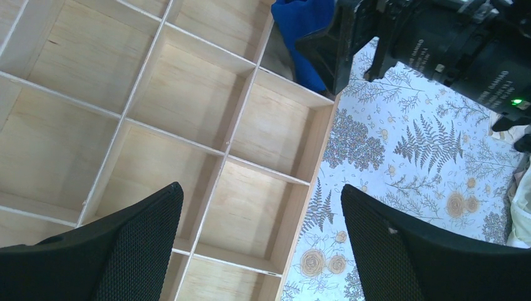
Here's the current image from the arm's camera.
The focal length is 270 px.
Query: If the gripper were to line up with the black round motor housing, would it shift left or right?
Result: right
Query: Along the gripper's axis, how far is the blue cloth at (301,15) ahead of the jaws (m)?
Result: 0.227
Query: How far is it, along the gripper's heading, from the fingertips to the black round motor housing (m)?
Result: 0.092
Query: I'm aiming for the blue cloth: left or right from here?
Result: right
